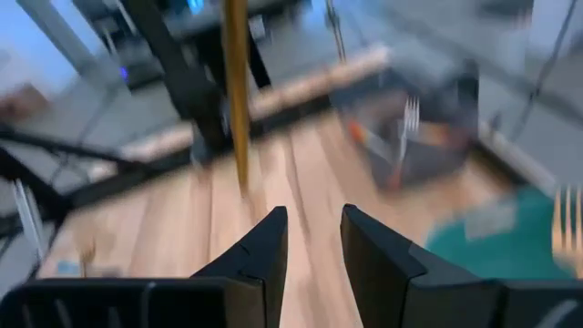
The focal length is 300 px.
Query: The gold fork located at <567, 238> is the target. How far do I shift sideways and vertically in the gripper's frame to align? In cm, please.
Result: right 21.2 cm, then down 8.1 cm
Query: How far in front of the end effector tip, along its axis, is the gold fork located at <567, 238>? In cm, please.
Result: approximately 10.3 cm
